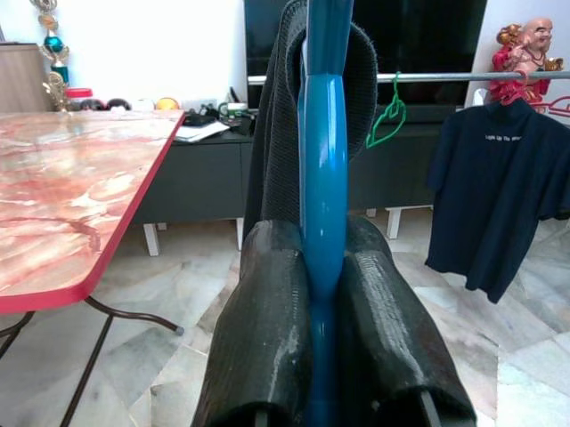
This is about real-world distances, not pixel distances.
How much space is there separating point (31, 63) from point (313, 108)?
1703mm

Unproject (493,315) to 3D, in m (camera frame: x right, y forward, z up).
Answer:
(0.731, 1.258, -0.353)

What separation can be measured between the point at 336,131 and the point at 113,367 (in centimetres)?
118.4

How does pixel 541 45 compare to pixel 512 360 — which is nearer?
pixel 512 360

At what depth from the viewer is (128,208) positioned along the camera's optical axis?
479mm

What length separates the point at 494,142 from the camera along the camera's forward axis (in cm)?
105.5

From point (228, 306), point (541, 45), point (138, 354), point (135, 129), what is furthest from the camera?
point (541, 45)

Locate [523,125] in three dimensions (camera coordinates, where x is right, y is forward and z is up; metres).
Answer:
(0.662, 0.992, 0.255)

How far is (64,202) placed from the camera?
49.1 cm

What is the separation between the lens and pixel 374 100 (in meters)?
0.106

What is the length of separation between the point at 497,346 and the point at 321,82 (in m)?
1.326

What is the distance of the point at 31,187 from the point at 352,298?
2.057 feet

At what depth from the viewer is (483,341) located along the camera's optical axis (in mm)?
1152

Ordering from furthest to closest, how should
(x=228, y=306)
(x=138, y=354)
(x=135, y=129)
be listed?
(x=138, y=354) → (x=135, y=129) → (x=228, y=306)

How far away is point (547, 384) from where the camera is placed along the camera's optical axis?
1020 millimetres

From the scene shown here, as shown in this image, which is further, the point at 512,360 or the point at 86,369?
the point at 512,360

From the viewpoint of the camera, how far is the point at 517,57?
5.064 ft

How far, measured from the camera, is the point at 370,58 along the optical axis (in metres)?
0.101

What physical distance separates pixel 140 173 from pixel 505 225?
102.2 cm

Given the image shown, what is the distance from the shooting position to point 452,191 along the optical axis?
3.885 ft

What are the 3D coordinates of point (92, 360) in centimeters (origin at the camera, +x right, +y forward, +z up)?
(-50.6, 91.5, -37.4)

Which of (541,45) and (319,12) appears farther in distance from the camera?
(541,45)

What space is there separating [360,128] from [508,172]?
1116 millimetres
